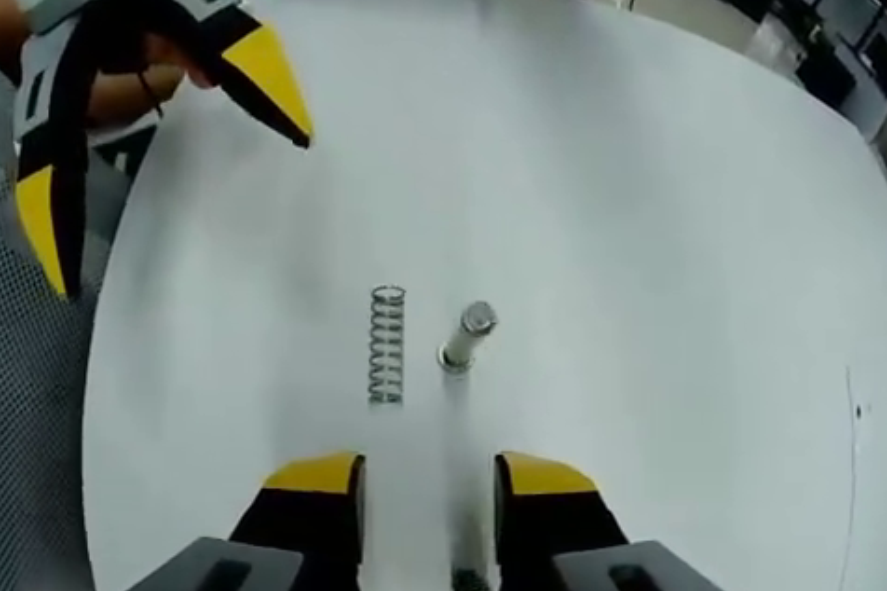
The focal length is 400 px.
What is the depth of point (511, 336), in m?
0.18
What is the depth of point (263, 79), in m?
0.11
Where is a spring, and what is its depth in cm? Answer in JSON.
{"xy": [386, 347], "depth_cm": 17.9}
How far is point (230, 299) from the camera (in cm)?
18.5
